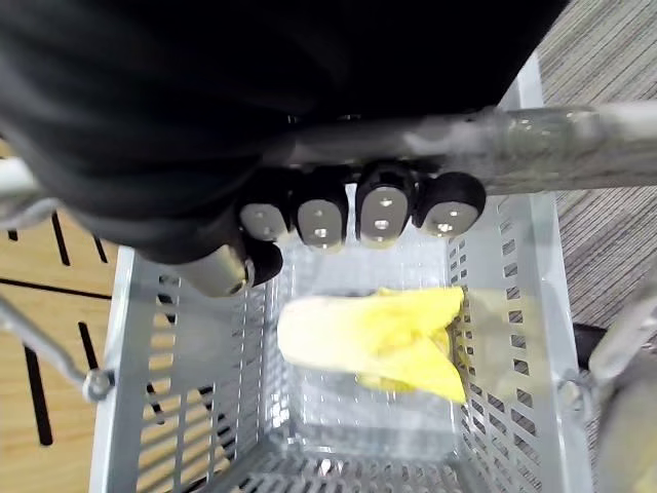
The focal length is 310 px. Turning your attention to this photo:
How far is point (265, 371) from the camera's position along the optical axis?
13.66 inches

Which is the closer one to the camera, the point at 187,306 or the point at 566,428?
the point at 566,428

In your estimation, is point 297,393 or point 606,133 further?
point 297,393

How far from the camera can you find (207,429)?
0.265 m

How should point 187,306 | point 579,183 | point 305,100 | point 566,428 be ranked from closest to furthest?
point 305,100, point 579,183, point 566,428, point 187,306

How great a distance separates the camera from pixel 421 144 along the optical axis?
7.4 cm

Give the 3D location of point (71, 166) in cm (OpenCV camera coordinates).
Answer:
(-4.3, -1.6, 5.3)

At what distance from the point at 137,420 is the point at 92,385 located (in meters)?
0.038

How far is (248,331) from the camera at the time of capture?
0.326m

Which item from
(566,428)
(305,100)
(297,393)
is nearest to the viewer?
(305,100)

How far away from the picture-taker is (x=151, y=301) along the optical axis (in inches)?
8.36

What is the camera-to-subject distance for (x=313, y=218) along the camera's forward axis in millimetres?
85

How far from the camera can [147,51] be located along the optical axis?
42 millimetres

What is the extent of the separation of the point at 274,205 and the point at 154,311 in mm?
177

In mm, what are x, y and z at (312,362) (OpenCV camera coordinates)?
(-8, 111, 334)

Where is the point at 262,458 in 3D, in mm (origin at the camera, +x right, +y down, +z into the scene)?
(-57, 198, 307)

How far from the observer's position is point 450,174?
8.0 centimetres

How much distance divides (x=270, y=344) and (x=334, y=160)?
0.306m

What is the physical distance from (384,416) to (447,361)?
0.282 feet

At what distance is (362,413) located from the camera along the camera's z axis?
321mm

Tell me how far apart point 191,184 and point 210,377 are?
0.828 ft

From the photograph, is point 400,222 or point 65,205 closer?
point 65,205

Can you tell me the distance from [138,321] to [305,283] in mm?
183
